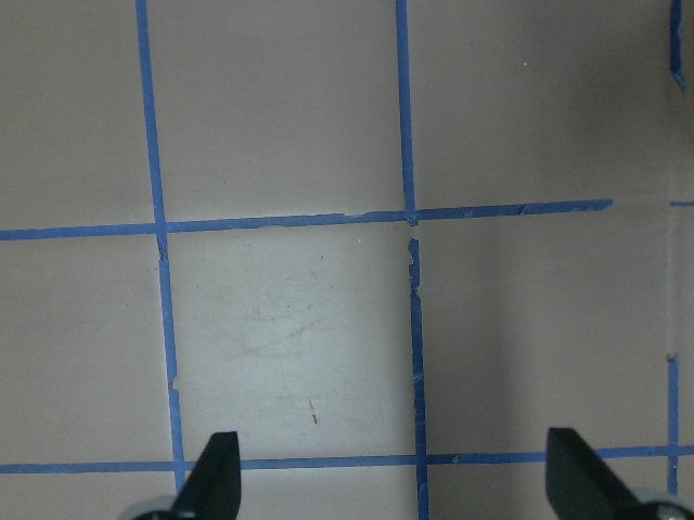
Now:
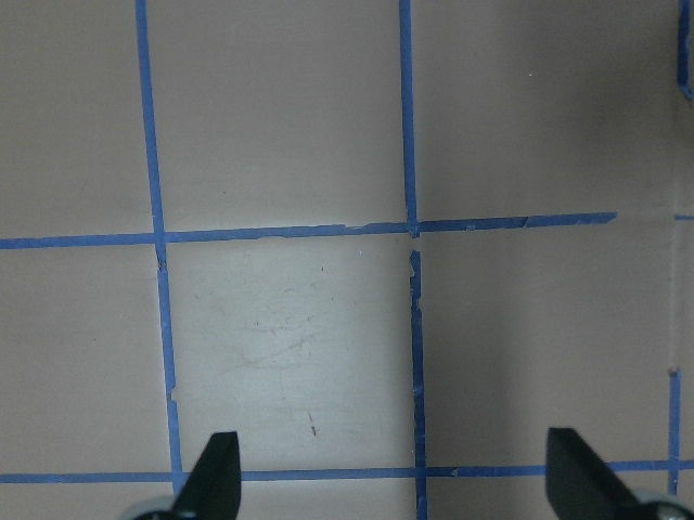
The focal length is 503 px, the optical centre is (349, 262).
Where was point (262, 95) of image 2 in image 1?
[262, 86]
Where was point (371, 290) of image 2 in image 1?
[370, 278]
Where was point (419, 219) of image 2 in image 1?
[417, 207]
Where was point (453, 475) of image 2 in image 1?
[454, 462]
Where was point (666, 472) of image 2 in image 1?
[665, 458]
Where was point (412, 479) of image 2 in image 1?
[413, 466]
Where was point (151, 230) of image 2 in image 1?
[152, 220]
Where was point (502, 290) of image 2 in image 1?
[500, 277]
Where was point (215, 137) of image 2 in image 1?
[215, 127]
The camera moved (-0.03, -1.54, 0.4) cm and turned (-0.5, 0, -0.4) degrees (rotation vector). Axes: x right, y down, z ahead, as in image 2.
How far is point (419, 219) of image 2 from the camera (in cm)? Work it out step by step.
Match in image 1: (417, 207)
Lens distortion: small
With the camera's turn undone = (417, 207) rotated by (0.5, 0, 0.4) degrees = (417, 203)
Parallax in y = 203 - 219 = -16 px
Pixels from centre = 203 - 262 = -59 px
Depth = (focal length × move down - pixels from centre × move ahead) / parallax = (503 × (-1.54) - (-59) × 0.4) / (-16) = (-774.62 - (-23.6)) / (-16) = -751.02 / (-16) = 46.9 cm
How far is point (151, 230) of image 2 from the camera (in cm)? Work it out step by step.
Match in image 1: (152, 220)
Lens distortion: small
With the camera's turn undone = (152, 220) rotated by (0.5, 0, 0.4) degrees = (152, 214)
Parallax in y = 214 - 230 = -16 px
Pixels from centre = 214 - 262 = -48 px
Depth = (focal length × move down - pixels from centre × move ahead) / parallax = (503 × (-1.54) - (-48) × 0.4) / (-16) = (-774.62 - (-19.2)) / (-16) = -755.42 / (-16) = 47.2 cm
